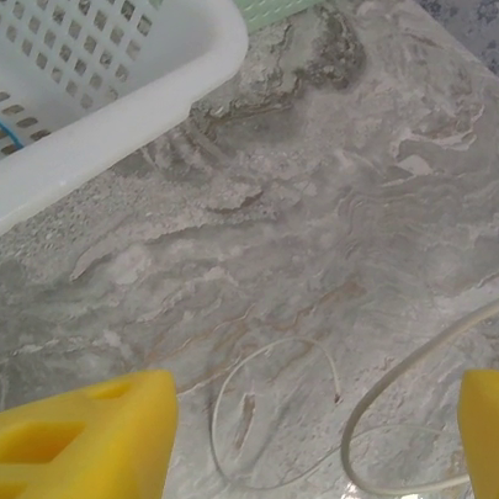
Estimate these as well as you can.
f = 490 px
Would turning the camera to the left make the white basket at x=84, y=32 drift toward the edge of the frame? no
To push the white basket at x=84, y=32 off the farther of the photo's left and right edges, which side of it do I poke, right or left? left
